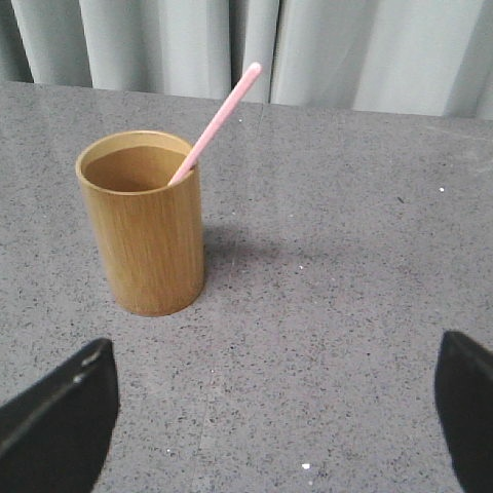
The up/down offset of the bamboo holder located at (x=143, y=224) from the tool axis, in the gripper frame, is 0.043m down.
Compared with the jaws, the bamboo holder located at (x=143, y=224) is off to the left.
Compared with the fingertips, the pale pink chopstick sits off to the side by 0.042m left.
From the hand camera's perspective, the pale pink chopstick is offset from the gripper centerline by 0.026m up.
